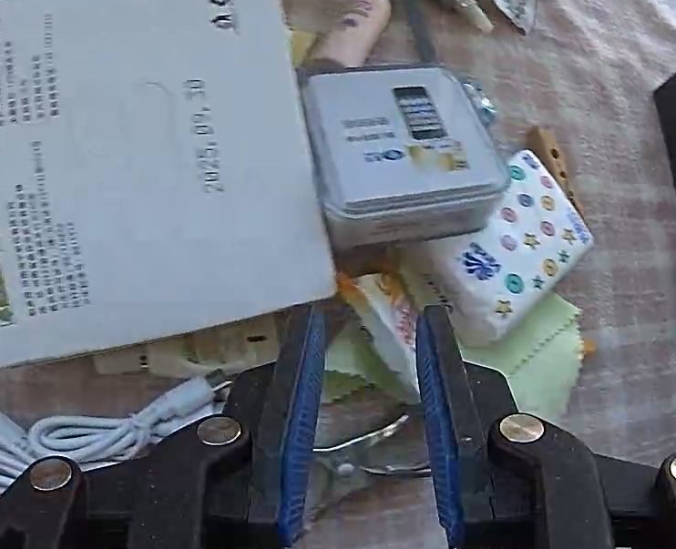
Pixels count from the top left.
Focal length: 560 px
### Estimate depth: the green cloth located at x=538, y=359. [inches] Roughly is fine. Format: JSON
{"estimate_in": 9}

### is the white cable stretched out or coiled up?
the white cable is coiled up in a bundle.

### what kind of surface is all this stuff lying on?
it's lying on a pinkish-beige checked cloth.

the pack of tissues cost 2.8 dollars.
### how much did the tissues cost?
2.8 dollars

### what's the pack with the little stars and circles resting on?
it's resting partly on a light green cloth with zigzag edges.

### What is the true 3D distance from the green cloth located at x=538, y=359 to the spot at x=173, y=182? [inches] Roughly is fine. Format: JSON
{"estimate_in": 6}

